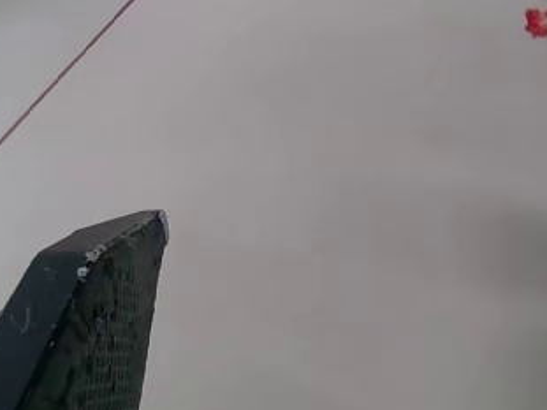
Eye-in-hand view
Q: How far from the camera would you say the spot at (x=39, y=400) is?
A) 2.4 inches
B) 5.3 inches
C) 11.6 inches
A: A) 2.4 inches
Q: Give the depth of the spot at (x=150, y=241) relative to the camera.
A) 8.2 inches
B) 3.9 inches
A: B) 3.9 inches
Q: How much distance separates the camera from the spot at (x=546, y=51)?
A) 4.4 inches
B) 12.9 inches
C) 7.5 inches
A: C) 7.5 inches
Q: quick q: the spot at (x=46, y=50) farther from cam than the spot at (x=132, y=305)?
A) No
B) Yes
A: B) Yes
